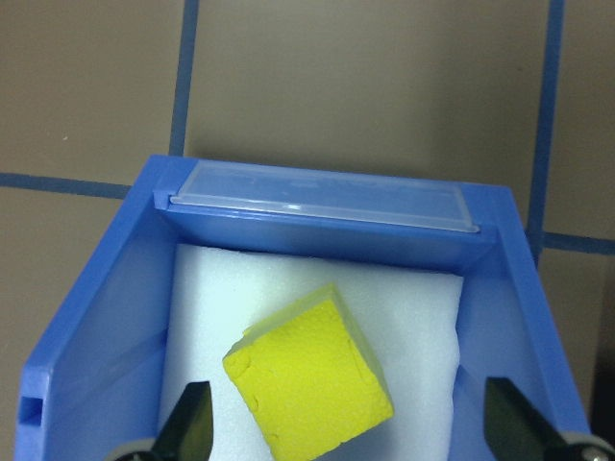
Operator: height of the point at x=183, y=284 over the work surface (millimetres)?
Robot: 34 mm
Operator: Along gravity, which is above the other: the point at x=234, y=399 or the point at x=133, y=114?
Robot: the point at x=234, y=399
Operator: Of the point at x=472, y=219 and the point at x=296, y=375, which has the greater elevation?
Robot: the point at x=296, y=375
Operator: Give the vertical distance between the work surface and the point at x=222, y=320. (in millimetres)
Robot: 33 mm
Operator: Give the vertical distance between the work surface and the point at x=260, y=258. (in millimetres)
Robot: 34 mm
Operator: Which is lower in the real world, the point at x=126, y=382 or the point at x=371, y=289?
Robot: the point at x=371, y=289
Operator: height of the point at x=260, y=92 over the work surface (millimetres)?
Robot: 0 mm
